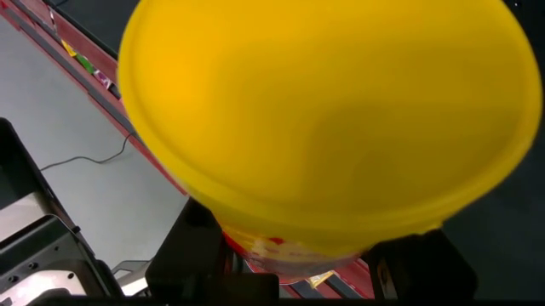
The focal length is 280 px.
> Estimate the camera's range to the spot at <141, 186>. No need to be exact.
approximately 1.31 metres
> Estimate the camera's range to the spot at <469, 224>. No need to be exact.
approximately 0.26 metres
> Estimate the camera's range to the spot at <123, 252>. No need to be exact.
approximately 1.21 metres
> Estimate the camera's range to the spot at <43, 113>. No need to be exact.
approximately 1.54 metres
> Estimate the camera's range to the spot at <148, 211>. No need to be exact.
approximately 1.27 metres
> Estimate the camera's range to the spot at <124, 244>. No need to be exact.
approximately 1.22 metres
